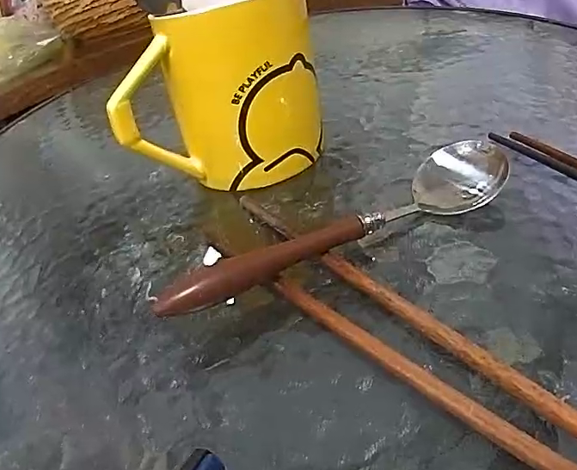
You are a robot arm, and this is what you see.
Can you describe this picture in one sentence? A spoon with a brown handle rests across a pair of wooden chopsticks on a textured glass table, near a yellow mug with a black line drawing on it.
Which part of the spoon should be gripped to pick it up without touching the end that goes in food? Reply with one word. Handle
Is pixel (55, 173) less than 70 cm away from where the picture was taken? True or false? True
Is the yellow mug at pixel (248, 92) less than 10 cm away from where the picture was taken? True or false? False
The yellow mug at pixel (248, 92) from the wood-handled metal spoon at pixel (327, 233), distance? 8.7 cm
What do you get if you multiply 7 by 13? It's 91.
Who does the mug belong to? I can't tell from the photo who owns it.
